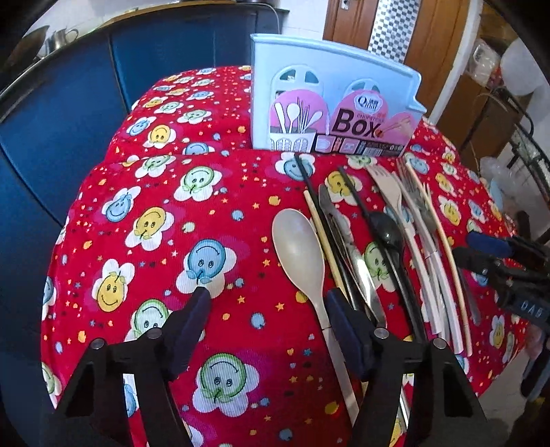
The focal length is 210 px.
What's the camera depth reading for the point at column 154, row 97?
(A) 250 millimeters
(B) 134 millimeters
Answer:
(A) 250 millimeters
Estimate depth: the point at column 392, row 260.
(A) 346 millimeters
(B) 215 millimeters
(C) 134 millimeters
(D) 554 millimeters
Answer:
(C) 134 millimeters
Looking at this photo, is the point at column 175, row 300 farther from the camera than the point at column 201, row 398?
(A) No
(B) Yes
Answer:
(B) Yes
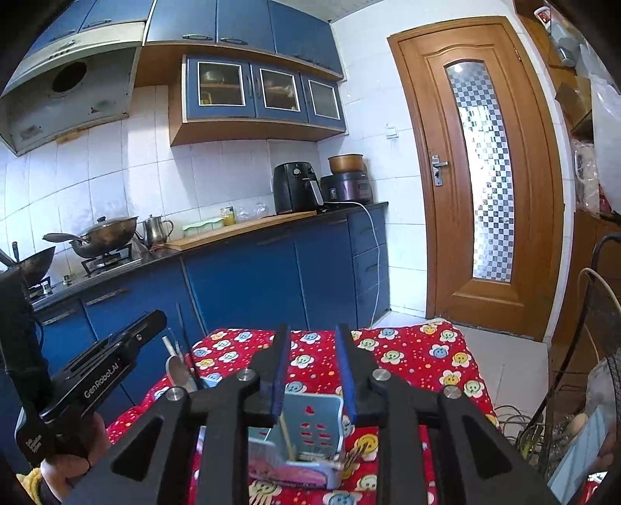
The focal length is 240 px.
What's the camera depth reading for the point at column 272, row 266?
(A) 936 millimeters
(B) 439 millimeters
(C) 641 millimeters
Answer:
(A) 936 millimeters
Estimate depth: the point at column 323, row 269.
(A) 1686 millimeters
(B) 1150 millimeters
(C) 2474 millimeters
(D) 784 millimeters
Answer:
(B) 1150 millimeters
Looking at this photo, is the point at column 304, row 235 farther from the camera than the point at column 443, row 209?
(A) Yes
(B) No
Answer:
(B) No
